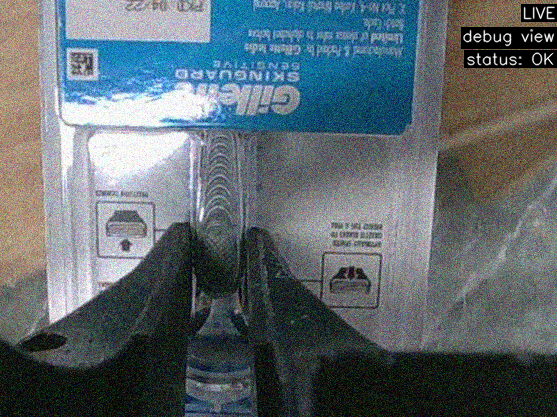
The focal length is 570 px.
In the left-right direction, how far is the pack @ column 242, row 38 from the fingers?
0.2 inches to the right
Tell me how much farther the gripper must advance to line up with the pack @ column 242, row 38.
0.8 inches
